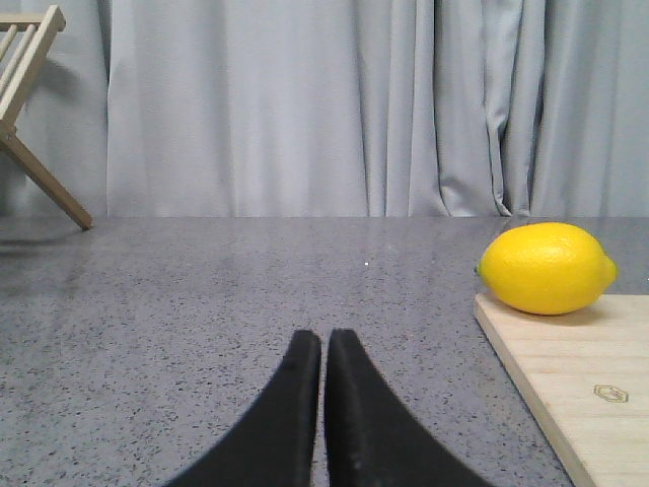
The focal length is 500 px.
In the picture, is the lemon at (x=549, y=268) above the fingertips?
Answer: Yes.
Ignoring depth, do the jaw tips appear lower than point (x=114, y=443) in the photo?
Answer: No.
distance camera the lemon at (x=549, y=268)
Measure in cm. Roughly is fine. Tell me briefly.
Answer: About 34 centimetres.
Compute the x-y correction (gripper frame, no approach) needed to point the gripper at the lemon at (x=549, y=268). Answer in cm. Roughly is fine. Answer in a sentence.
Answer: Move the gripper 15 centimetres right and 7 centimetres down.
